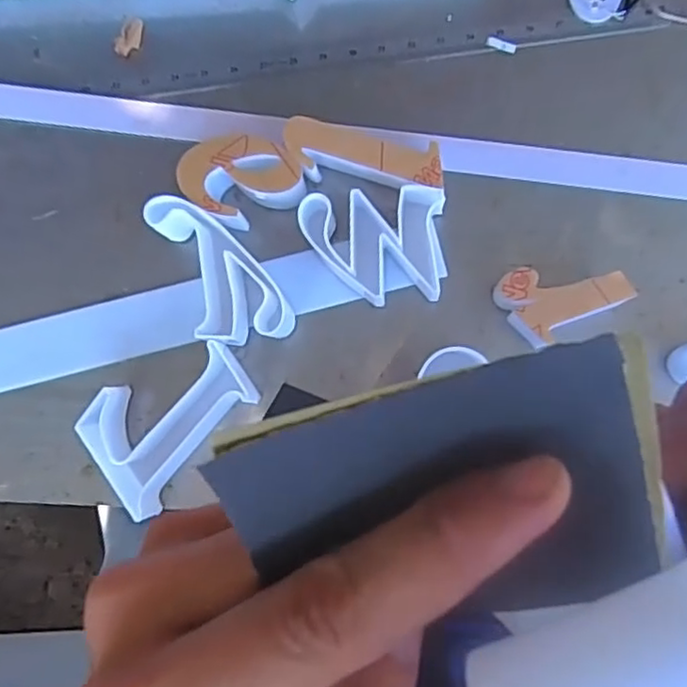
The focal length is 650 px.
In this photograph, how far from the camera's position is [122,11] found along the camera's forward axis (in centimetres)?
58.0

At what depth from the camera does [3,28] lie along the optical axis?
0.590 metres

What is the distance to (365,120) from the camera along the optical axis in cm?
57.0

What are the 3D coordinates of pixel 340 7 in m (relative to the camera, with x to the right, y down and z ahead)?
(-0.001, -0.294, 0.569)

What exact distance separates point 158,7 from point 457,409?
1.940ft

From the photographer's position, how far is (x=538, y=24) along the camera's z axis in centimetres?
55.1

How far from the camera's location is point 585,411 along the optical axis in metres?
0.103

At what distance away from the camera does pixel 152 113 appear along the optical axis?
0.565 meters

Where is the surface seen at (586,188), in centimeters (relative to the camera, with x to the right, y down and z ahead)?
(19.9, -12.7, 51.7)

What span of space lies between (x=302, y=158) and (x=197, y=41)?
16.3 centimetres

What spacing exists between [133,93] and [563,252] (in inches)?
15.46

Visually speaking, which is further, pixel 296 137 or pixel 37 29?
pixel 37 29

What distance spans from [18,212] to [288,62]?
0.863 ft

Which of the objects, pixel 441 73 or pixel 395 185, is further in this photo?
pixel 441 73

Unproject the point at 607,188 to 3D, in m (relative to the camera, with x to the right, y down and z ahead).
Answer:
(0.217, -0.128, 0.520)

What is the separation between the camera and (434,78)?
562 mm

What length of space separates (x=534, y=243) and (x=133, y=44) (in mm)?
383

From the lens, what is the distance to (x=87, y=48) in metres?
0.582

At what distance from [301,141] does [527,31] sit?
226mm

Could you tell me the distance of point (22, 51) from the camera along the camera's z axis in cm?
58.8
